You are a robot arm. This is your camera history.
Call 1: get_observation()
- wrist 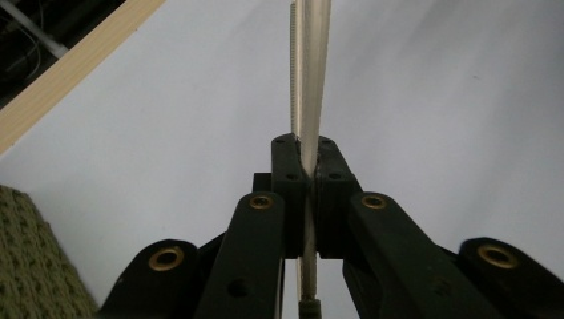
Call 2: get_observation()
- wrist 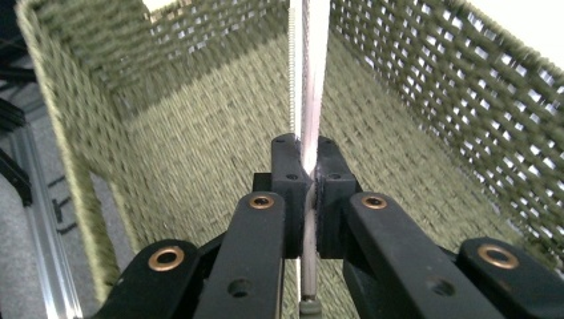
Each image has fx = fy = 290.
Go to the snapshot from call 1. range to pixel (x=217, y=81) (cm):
30.8
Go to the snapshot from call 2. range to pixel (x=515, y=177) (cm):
20.7
